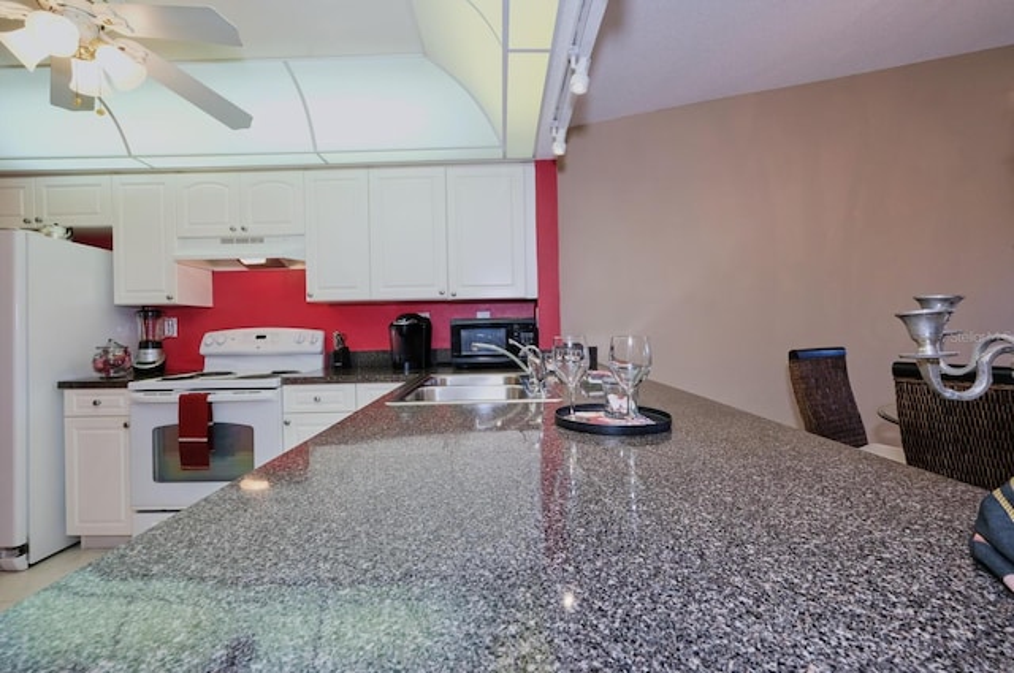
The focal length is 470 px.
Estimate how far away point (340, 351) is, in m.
2.979
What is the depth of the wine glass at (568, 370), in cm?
122.8
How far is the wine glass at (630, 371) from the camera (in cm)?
97.3
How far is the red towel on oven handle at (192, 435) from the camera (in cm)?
231.8
